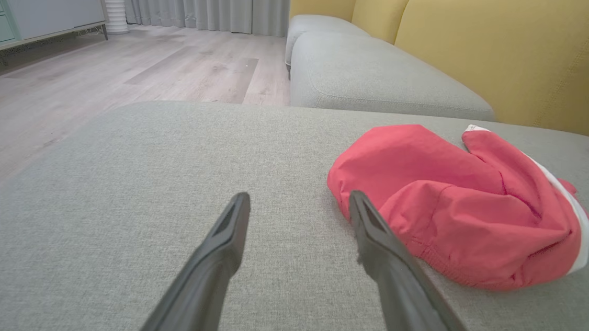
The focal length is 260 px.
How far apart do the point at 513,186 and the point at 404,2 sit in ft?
5.60

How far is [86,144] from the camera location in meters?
0.33

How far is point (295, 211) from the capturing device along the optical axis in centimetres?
23.9

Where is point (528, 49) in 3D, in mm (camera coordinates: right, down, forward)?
(650, -323, 683)

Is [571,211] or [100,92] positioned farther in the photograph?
[100,92]

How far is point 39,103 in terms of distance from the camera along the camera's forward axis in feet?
4.13

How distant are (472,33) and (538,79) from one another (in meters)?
0.37

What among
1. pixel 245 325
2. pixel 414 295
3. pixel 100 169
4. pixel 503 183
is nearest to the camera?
pixel 414 295

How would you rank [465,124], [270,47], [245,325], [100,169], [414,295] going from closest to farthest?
1. [414,295]
2. [245,325]
3. [100,169]
4. [465,124]
5. [270,47]

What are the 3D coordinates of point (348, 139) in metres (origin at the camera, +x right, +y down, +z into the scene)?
(0.075, -0.036, 0.358)

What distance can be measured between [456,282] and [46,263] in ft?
1.04

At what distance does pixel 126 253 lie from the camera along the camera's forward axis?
0.20m

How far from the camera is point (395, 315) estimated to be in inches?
2.47

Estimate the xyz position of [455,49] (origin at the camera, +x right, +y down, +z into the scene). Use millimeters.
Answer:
(635, -456, 997)

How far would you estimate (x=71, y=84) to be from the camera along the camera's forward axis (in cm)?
150.3

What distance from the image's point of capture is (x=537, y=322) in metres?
0.17

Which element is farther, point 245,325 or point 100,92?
point 100,92

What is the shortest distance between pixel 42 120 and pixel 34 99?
0.987 ft

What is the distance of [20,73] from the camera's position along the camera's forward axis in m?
1.60

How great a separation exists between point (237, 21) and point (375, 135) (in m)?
3.89

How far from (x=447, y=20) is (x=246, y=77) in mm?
1288

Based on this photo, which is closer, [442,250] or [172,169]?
[442,250]

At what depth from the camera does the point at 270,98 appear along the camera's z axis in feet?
5.11
